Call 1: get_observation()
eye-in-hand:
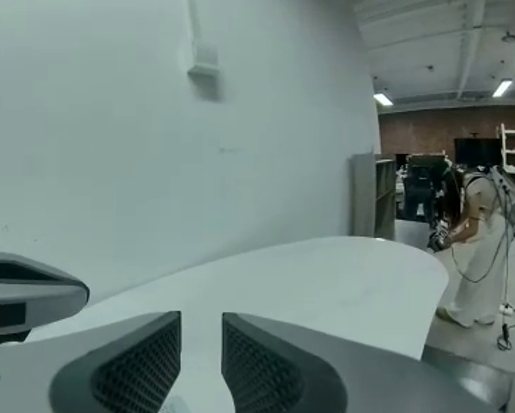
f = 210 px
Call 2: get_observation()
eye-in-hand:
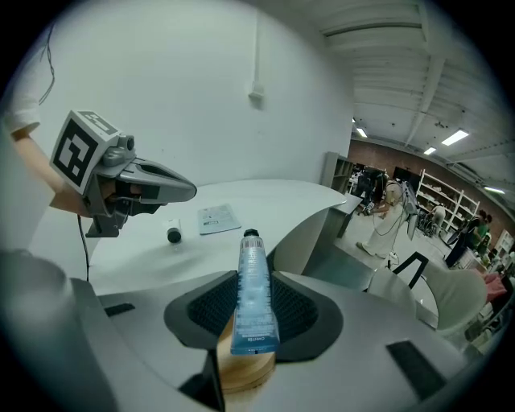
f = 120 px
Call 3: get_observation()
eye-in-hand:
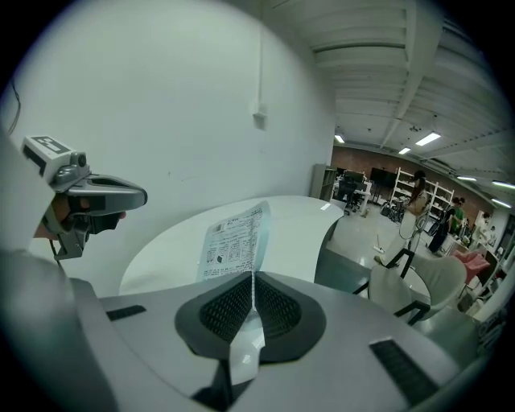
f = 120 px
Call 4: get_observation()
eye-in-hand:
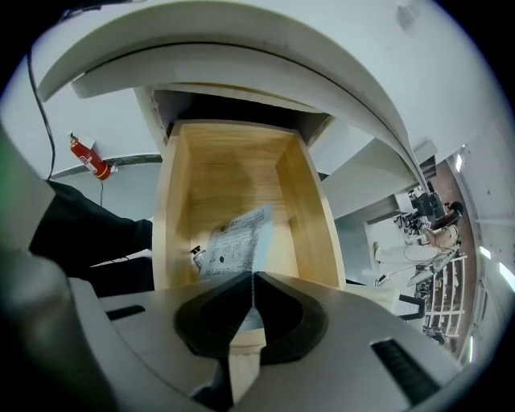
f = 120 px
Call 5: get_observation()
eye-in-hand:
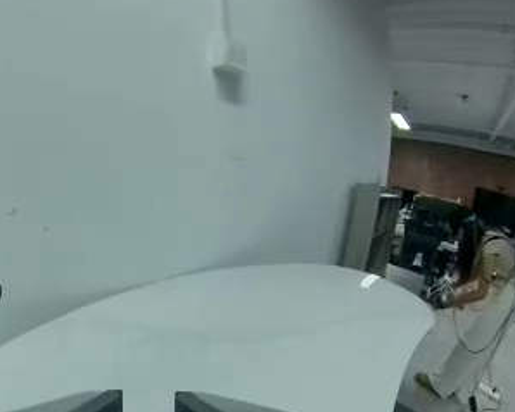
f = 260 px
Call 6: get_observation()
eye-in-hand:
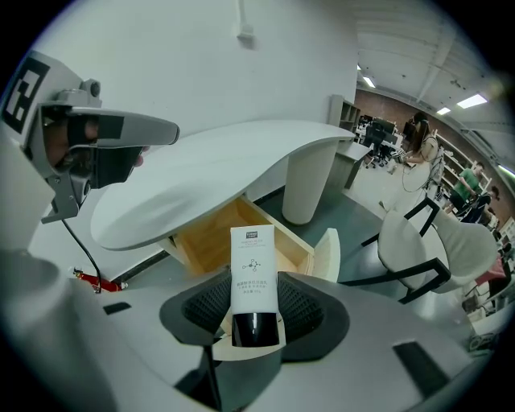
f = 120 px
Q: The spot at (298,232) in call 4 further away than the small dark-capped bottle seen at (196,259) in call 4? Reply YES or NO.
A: YES
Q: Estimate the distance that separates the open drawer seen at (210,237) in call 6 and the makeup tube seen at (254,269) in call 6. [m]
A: Best guess: 0.300 m.
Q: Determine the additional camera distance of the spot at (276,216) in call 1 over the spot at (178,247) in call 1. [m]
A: Just about 0.292 m.
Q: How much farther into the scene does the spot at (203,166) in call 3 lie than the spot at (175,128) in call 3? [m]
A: Roughly 0.153 m.
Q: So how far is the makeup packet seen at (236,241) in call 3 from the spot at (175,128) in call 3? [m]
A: The distance is about 0.563 m.
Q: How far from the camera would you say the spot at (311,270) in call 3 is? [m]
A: The spot at (311,270) in call 3 sits about 0.308 m away.
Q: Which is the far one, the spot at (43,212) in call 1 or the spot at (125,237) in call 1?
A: The spot at (125,237) in call 1 is further.
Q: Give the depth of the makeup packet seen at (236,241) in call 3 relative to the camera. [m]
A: Close to 0.142 m.
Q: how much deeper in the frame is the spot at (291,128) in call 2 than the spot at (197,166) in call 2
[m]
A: by 0.241 m
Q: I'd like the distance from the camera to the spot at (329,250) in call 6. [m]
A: Looks like 0.168 m.
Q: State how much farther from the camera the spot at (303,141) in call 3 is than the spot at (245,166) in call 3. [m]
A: Around 0.375 m, I think.
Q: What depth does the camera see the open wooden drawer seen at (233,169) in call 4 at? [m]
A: 0.252 m from the camera.
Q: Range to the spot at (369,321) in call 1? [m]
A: 0.353 m from the camera.
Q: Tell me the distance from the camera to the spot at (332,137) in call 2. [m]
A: About 1.229 m from the camera.
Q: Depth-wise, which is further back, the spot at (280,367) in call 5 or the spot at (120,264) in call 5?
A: The spot at (120,264) in call 5 sits farther back.
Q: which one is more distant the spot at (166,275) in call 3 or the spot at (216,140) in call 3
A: It's the spot at (216,140) in call 3.
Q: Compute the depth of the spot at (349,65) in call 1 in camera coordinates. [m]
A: It's 1.378 m away.
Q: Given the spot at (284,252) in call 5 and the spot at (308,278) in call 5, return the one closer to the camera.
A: The spot at (308,278) in call 5 is in front.
